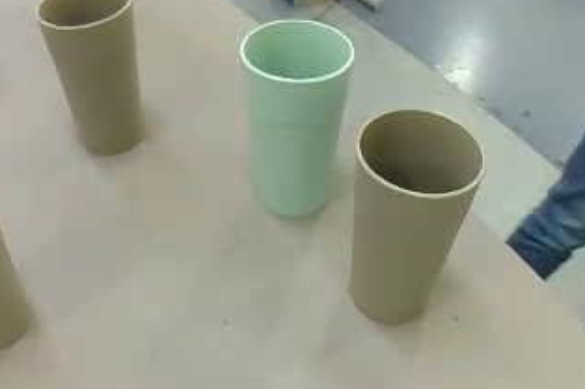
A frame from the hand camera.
<question>Determine whether the brown cup @ [414, 213] is narrower than 100 millimetres.</question>
<answer>Yes.</answer>
